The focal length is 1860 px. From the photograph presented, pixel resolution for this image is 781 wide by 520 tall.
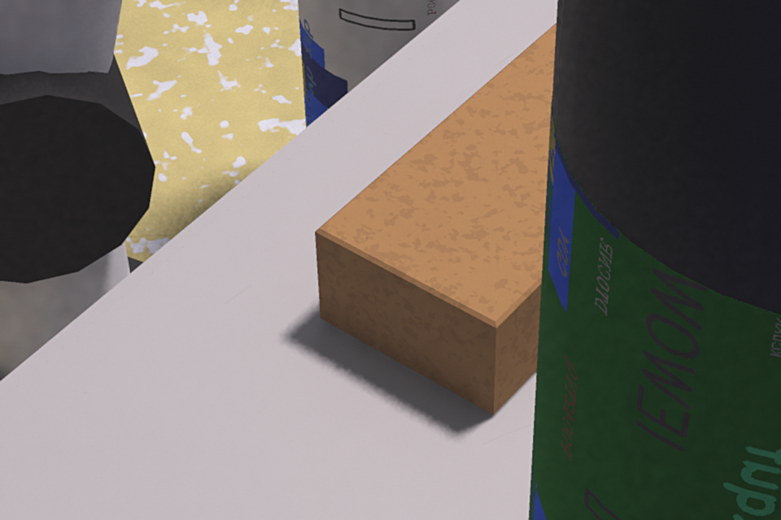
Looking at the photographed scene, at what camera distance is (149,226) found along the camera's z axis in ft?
2.431

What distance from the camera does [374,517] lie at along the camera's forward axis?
1.235ft

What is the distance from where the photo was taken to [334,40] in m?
0.631

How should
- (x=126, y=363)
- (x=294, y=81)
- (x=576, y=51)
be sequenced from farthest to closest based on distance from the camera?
1. (x=294, y=81)
2. (x=126, y=363)
3. (x=576, y=51)

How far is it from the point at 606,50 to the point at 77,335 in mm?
233

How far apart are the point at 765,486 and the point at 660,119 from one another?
53mm

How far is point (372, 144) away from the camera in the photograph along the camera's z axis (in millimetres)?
459

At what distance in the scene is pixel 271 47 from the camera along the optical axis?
82.2cm

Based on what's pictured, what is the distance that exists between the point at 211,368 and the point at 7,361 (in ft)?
0.771

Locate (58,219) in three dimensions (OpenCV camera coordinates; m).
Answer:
(-0.100, -0.012, 0.564)

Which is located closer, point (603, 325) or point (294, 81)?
point (603, 325)

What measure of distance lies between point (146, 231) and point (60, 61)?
205 mm

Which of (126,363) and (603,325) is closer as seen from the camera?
(603,325)

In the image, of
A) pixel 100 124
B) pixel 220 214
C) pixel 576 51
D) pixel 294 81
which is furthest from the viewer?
pixel 294 81

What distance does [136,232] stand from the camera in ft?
2.423

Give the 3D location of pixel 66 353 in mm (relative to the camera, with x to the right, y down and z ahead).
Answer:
(-71, 21, 411)

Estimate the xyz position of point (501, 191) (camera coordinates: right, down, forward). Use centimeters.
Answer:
(2.4, -1.5, 40.4)

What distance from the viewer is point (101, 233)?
573 millimetres

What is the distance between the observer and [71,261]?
1.891ft

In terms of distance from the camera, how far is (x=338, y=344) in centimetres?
41.1

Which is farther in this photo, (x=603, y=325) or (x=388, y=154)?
(x=388, y=154)

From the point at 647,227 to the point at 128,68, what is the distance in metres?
0.623

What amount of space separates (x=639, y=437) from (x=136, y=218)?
35.7 cm
